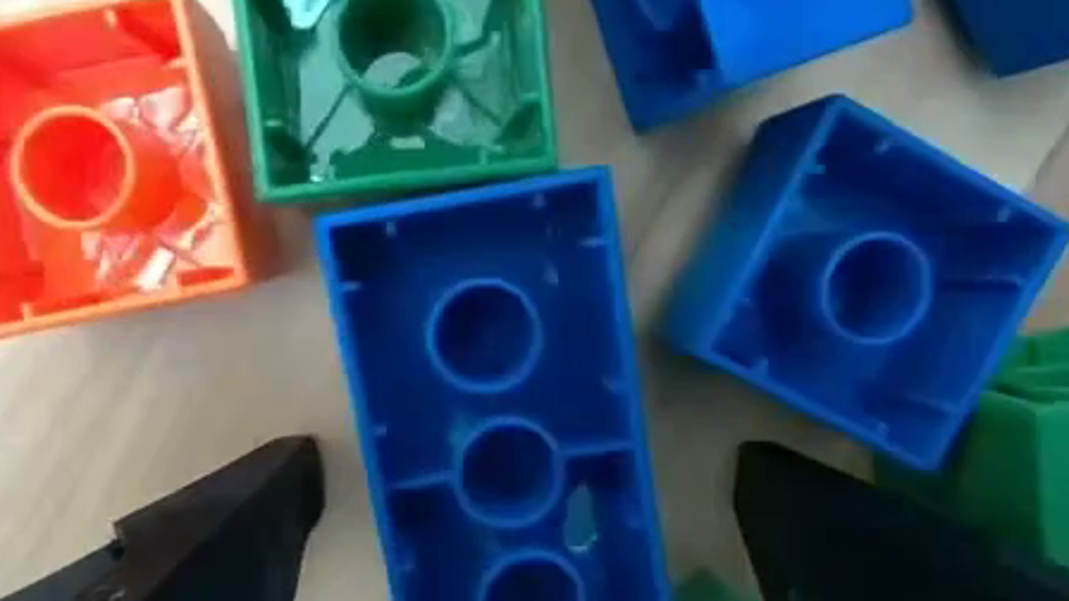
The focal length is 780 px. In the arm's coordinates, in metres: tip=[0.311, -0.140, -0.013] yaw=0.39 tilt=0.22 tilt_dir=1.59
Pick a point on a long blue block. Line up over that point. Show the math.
Long blue block: at (502, 466)
Spot straight below the gripper: (521, 487)
Error right in the picture ≈ -0.006 m
Error up in the picture ≈ 0.010 m
Picture right, in the arm's axes = (cos(yaw), sin(yaw)) = (cos(0.39), sin(0.39)) = (0.925, 0.380)
Picture up, in the arm's axes = (-sin(yaw), cos(yaw)) = (-0.380, 0.925)
Move = error right × picture right + error up × picture up = -0.006 × (0.925, 0.380) + 0.010 × (-0.380, 0.925) = (-0.009, 0.007) m
Target = tip + move = (0.311, -0.140) + (-0.009, 0.007) = (0.302, -0.133) m
Length of the move = √((-0.009)² + 0.007²) = 0.011 m
Lined up already (within 0.02 m)? 0.011 < 0.02, so yes
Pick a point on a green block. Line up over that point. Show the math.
Green block: at (385, 48)
Spot straight below the gripper: (521, 487)
Error right in the picture ≈ -0.018 m
Error up in the picture ≈ 0.057 m
Picture right, in the arm's axes = (cos(yaw), sin(yaw)) = (cos(0.39), sin(0.39)) = (0.925, 0.380)
Picture up, in the arm's axes = (-sin(yaw), cos(yaw)) = (-0.380, 0.925)
Move = error right × picture right + error up × picture up = -0.018 × (0.925, 0.380) + 0.057 × (-0.380, 0.925) = (-0.038, 0.046) m
Target = tip + move = (0.311, -0.140) + (-0.038, 0.046) = (0.273, -0.094) m
Length of the move = √((-0.038)² + 0.046²) = 0.060 m
Lined up already (within 0.02 m)? 0.060 ≥ 0.02, so no
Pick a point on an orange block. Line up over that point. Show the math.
Orange block: at (63, 156)
Spot straight below the gripper: (521, 487)
Error right in the picture ≈ -0.053 m
Error up in the picture ≈ 0.044 m
Picture right, in the arm's axes = (cos(yaw), sin(yaw)) = (cos(0.39), sin(0.39)) = (0.925, 0.380)
Picture up, in the arm's axes = (-sin(yaw), cos(yaw)) = (-0.380, 0.925)
Move = error right × picture right + error up × picture up = -0.053 × (0.925, 0.380) + 0.044 × (-0.380, 0.925) = (-0.066, 0.021) m
Target = tip + move = (0.311, -0.140) + (-0.066, 0.021) = (0.245, -0.119) m
Length of the move = √((-0.066)² + 0.021²) = 0.069 m
Lined up already (within 0.02 m)? 0.069 ≥ 0.02, so no
